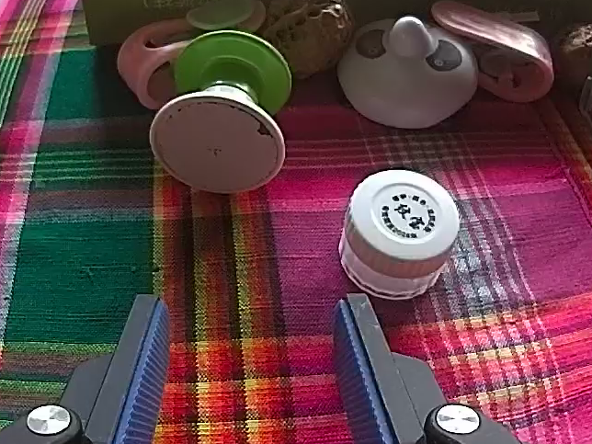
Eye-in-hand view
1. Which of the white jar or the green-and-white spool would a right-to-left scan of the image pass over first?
the white jar
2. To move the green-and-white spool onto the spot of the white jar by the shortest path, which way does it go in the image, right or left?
right
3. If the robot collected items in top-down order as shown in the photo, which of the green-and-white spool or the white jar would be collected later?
the white jar
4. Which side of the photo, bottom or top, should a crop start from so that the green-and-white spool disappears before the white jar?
top
